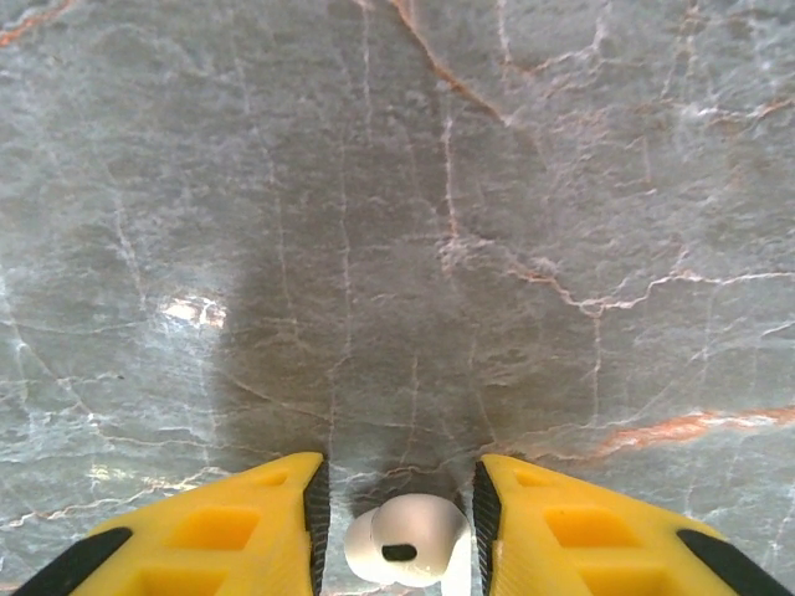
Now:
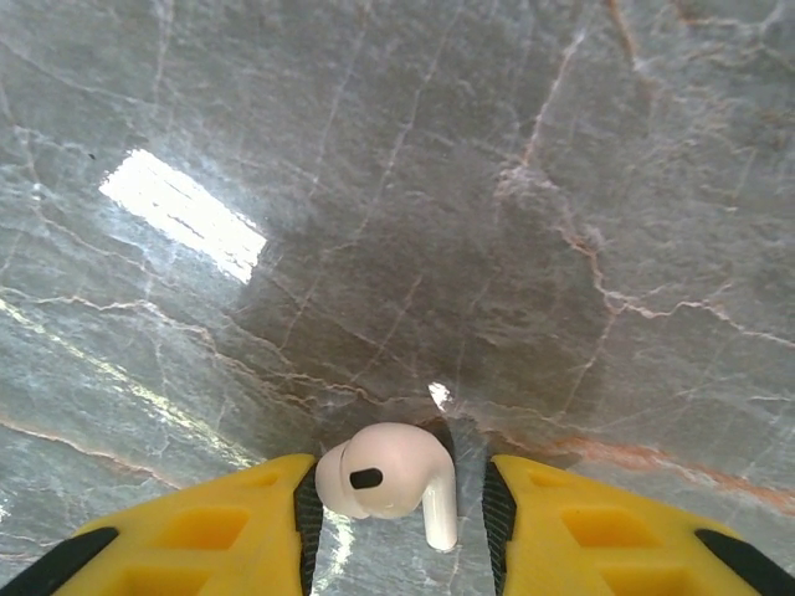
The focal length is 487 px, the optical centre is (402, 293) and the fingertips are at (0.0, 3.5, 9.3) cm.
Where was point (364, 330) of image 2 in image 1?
[391, 419]
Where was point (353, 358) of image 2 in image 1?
[393, 444]
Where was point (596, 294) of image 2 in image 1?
[572, 309]
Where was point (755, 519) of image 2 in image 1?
out of view
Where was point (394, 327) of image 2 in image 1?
[414, 406]
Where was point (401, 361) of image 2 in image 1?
[434, 430]
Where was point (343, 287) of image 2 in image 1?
[357, 392]
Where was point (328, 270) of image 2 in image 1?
[338, 384]
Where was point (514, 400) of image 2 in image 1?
[548, 422]
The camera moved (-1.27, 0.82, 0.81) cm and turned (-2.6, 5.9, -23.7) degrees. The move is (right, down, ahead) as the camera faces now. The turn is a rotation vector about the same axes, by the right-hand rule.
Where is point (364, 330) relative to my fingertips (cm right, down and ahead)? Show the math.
Same point in image 1: (391, 419)
Lens distortion: small
Corrected for the turn = (391, 419) rotated by (2.6, -5.9, 23.7) degrees = (297, 372)
Disparity in x = 297 − 364 = -67 px
Pixels from centre = 297 − 402 = -105 px
Depth = (focal length × move right − pixels from centre × move ahead) ÷ disparity = (487 × (-1.27) − (-105) × 0.81) ÷ (-67) = (-618.49 − (-85.05)) ÷ (-67) = -533.44 ÷ (-67) = 8.0 cm
Right of the camera = (x − centre x) × depth ÷ focal length = (364 − 402) × 8.0 ÷ 487 = -0.6 cm
Down from the camera = (y − centre y) × depth ÷ focal length = (330 − 293) × 8.0 ÷ 487 = 0.6 cm
Offset = (right, down, depth) − fingertips = (-0.6, 0.6, 8.0) − (0.0, 3.5, 9.3) = (-0.6, -2.9, -1.3) cm
Between the fingers? no
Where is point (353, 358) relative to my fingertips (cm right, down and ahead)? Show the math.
Same point in image 1: (393, 444)
Lens distortion: small
Corrected for the turn = (393, 444) rotated by (2.6, -5.9, 23.7) degrees = (289, 396)
Disparity in x = 289 − 353 = -64 px
Pixels from centre = 289 − 402 = -113 px
Depth = (focal length × move right − pixels from centre × move ahead) ÷ disparity = (487 × (-1.27) − (-113) × 0.81) ÷ (-64) = (-618.49 − (-91.53)) ÷ (-64) = -526.96 ÷ (-64) = 8.2 cm
Right of the camera = (x − centre x) × depth ÷ focal length = (353 − 402) × 8.2 ÷ 487 = -0.8 cm
Down from the camera = (y − centre y) × depth ÷ focal length = (358 − 293) × 8.2 ÷ 487 = 1.1 cm
Offset = (right, down, depth) − fingertips = (-0.8, 1.1, 8.2) − (0.0, 3.5, 9.3) = (-0.8, -2.4, -1.1) cm
Between the fingers? no
